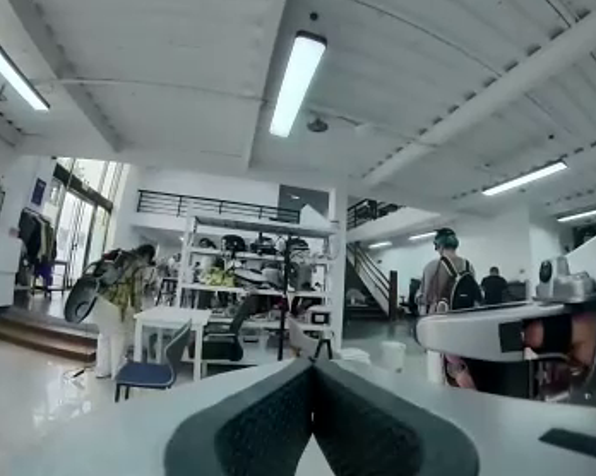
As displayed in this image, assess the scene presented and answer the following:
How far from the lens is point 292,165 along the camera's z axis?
12.725ft

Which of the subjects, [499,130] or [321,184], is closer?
[499,130]

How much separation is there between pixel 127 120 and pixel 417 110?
3.395 m

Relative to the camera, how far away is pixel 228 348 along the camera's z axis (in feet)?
7.970

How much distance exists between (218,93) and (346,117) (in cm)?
135.5

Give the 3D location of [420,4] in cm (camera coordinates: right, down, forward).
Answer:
(78.9, -152.4, 121.8)

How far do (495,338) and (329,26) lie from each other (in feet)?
6.864

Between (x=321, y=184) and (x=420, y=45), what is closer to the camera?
(x=420, y=45)

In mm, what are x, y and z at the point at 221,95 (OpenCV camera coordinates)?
(-770, -1428, 2329)

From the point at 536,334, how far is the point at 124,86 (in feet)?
10.533

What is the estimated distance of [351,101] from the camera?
92.05 inches

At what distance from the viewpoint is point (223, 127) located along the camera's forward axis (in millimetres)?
2934

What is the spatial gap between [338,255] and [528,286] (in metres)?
3.792

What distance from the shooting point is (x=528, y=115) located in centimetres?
198.0

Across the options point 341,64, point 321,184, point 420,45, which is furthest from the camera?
point 321,184

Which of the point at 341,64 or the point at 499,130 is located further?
the point at 499,130

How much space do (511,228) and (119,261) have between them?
248.72 inches

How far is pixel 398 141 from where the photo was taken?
2.952m

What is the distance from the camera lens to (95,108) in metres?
2.378

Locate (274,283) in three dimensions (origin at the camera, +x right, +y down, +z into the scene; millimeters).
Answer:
(-293, 573, 3214)

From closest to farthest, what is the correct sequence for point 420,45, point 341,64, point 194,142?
point 420,45, point 341,64, point 194,142

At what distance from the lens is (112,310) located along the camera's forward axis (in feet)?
6.910

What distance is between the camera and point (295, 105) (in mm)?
1912
